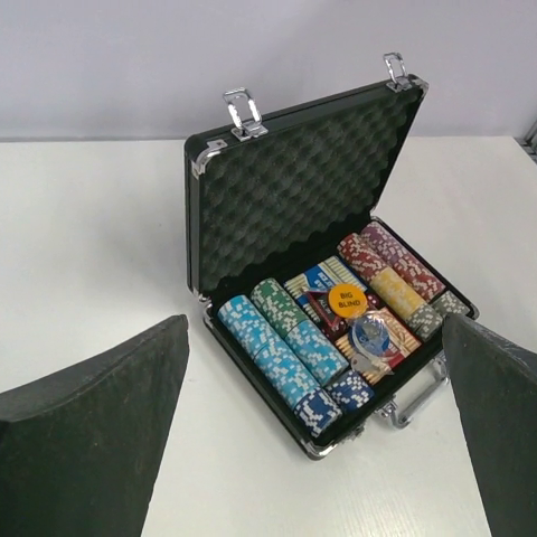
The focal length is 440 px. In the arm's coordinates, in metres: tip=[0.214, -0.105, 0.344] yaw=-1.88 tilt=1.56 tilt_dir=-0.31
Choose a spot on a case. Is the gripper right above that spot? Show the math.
Case: at (280, 184)
Where the gripper would land: (240, 512)
Error right in the image ≈ -0.002 m
Error up in the image ≈ 0.272 m
Image right, in the arm's axes = (cos(yaw), sin(yaw)) = (cos(-1.88), sin(-1.88)) = (-0.304, -0.953)
Image up, in the arm's axes = (-sin(yaw), cos(yaw)) = (0.953, -0.304)
Move = error right × image right + error up × image up = -0.002 × (-0.304, -0.953) + 0.272 × (0.953, -0.304) = (0.260, -0.081) m
Goal = tip + move = (0.214, -0.105) + (0.260, -0.081) = (0.474, -0.186) m
Length of the move = √(0.260² + (-0.081)²) = 0.272 m
Lined up (within 0.02 m)? 0.272 ≥ 0.02, so no
